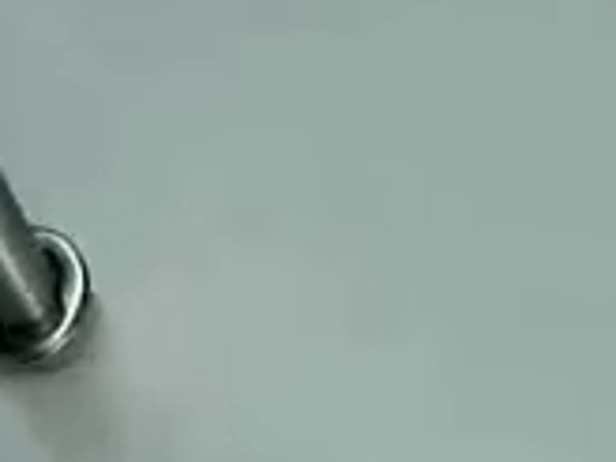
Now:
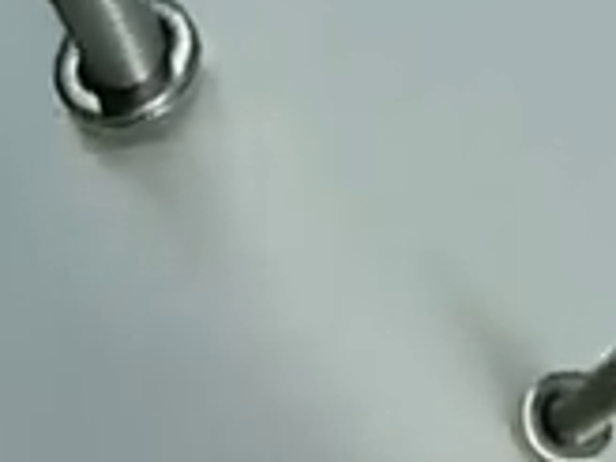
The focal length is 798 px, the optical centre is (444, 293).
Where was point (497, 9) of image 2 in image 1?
[378, 230]
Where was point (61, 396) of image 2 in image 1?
out of view
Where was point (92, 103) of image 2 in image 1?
out of view
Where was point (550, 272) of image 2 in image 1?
out of view
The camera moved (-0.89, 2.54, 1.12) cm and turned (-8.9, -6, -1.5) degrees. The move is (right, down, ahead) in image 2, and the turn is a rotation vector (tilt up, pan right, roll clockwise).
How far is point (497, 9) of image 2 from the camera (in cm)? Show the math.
Same point in image 1: (378, 230)
Lens distortion: too large to triangulate
Depth ≈ 20.8 cm
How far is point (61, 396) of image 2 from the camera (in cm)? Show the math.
Same point in image 1: out of view, so can't triangulate
Depth ≈ 16.7 cm
